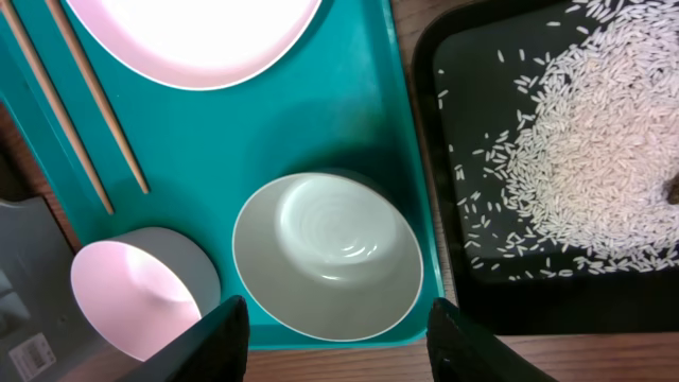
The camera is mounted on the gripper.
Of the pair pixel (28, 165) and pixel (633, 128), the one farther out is pixel (28, 165).
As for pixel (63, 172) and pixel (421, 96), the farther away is pixel (63, 172).
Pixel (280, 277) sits 25.0 cm from the camera.
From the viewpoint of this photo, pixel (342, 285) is 26.1 cm away.
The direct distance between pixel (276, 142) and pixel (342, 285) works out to 11.7 cm.
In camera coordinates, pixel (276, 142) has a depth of 23.9 cm.
